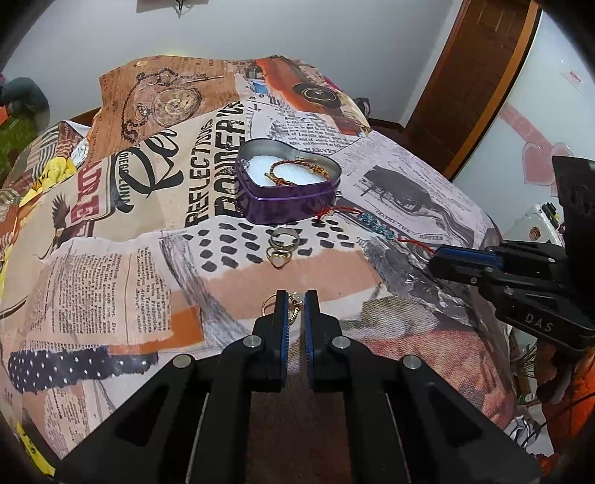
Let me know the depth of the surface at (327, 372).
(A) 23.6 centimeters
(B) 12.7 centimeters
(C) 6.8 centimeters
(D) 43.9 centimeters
C
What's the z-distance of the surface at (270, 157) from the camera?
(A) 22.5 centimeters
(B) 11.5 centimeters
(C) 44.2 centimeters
A
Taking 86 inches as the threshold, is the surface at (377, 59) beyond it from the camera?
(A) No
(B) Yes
A
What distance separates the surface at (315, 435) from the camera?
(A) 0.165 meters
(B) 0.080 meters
B
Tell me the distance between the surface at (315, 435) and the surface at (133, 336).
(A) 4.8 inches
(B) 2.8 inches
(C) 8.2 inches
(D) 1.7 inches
A
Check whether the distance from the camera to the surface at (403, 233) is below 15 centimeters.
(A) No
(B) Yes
A
